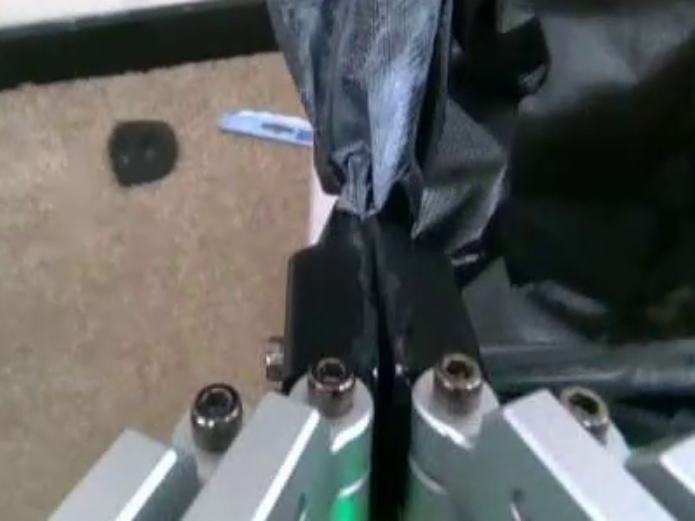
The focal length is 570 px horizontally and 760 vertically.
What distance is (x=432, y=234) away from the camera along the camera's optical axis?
0.125 meters

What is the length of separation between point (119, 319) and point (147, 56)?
0.216 metres

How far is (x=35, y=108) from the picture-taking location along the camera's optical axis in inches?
19.76

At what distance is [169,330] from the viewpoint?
1.407 ft

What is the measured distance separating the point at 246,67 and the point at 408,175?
477 millimetres

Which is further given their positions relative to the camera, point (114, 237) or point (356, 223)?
point (114, 237)

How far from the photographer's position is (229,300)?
44.9cm

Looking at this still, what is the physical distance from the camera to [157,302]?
0.438 meters

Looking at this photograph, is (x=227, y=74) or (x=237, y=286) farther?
(x=227, y=74)

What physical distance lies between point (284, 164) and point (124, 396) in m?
0.211

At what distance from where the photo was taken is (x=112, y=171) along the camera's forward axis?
48.5 cm

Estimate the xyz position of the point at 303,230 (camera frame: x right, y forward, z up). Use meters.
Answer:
(-0.038, 0.491, 0.019)

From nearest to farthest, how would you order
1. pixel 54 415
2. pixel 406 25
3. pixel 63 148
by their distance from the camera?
1. pixel 406 25
2. pixel 54 415
3. pixel 63 148

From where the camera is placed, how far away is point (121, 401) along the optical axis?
39.9 centimetres

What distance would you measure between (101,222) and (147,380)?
119 mm

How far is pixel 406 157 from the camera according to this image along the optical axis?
0.414 ft

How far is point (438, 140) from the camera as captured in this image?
129 millimetres

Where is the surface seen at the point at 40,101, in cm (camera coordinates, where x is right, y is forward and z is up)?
(-28.7, 50.7, 11.1)

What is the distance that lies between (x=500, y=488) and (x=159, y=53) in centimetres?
53.3

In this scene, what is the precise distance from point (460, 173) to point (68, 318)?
0.378 m

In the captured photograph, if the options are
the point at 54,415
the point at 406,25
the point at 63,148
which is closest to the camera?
the point at 406,25

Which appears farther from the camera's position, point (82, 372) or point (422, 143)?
point (82, 372)

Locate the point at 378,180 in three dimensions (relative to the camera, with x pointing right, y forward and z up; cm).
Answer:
(0.7, 12.8, 1.4)
